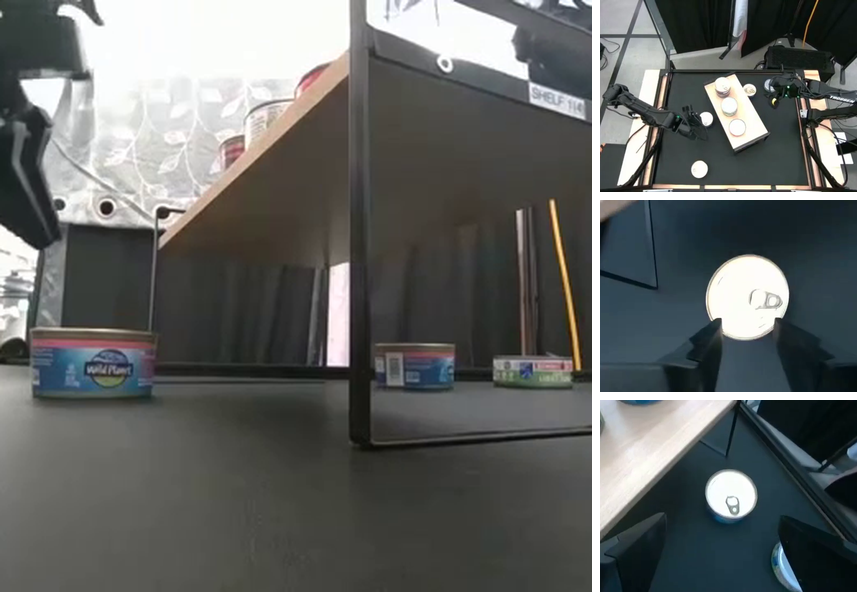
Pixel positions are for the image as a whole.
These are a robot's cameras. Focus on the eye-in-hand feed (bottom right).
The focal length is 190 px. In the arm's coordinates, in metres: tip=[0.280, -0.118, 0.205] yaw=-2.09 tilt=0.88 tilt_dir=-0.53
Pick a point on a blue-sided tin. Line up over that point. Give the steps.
Blue-sided tin: at (731, 497)
Spot straight below the gripper: (710, 567)
Error right in the image ≈ 0.032 m
Error up in the image ≈ 0.103 m
Image right, in the arm's axes = (cos(yaw), sin(yaw)) = (cos(-2.09), sin(-2.09)) = (-0.496, -0.868)
Image up, in the arm's axes = (-sin(yaw), cos(yaw)) = (0.868, -0.496)
Move = error right * image right + error up * image up = 0.032 * (-0.496, -0.868) + 0.103 * (0.868, -0.496) = (0.074, -0.079) m
Target = tip + move = (0.280, -0.118) + (0.074, -0.079) = (0.354, -0.197) m
Distance to move = sqrt(0.074^2 + (-0.079)^2) = 0.108 m
Lined up to begin with (within 0.02 m)? 0.108 >= 0.02, so no
